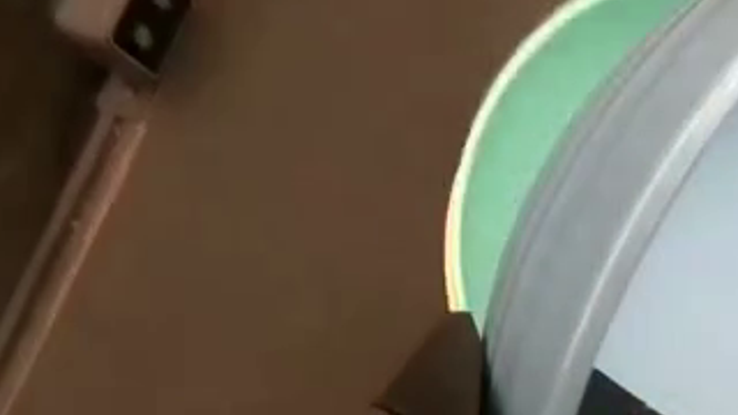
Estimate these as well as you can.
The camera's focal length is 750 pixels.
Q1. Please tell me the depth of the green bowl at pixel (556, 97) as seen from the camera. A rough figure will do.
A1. Looks like 8 inches.

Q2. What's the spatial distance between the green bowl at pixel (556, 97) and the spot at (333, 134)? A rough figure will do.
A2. Looks like 5 inches.

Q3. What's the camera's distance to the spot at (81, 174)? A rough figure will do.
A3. It's 13 inches away.

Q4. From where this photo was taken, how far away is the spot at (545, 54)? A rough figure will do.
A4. Looks like 8 inches.

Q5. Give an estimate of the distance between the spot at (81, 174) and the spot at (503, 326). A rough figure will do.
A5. They're about 11 inches apart.

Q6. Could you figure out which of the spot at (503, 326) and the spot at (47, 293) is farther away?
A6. The spot at (47, 293), by depth.

